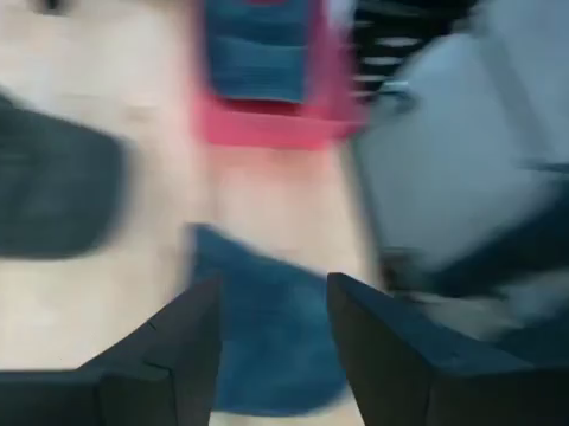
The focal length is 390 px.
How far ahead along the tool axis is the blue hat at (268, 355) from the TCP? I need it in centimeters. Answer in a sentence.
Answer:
Along the tool axis, the blue hat at (268, 355) sits beyond the tool tip by 16.1 centimetres.
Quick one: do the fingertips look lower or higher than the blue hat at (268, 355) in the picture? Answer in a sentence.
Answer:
In the picture, the fingertips appear higher than the blue hat at (268, 355).
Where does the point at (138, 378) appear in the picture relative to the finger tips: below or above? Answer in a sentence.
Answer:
In the picture, the point at (138, 378) is below the finger tips.
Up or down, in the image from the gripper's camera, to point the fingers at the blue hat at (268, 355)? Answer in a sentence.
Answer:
Aiming the end effector at the blue hat at (268, 355) requires, in the camera image, a move down.
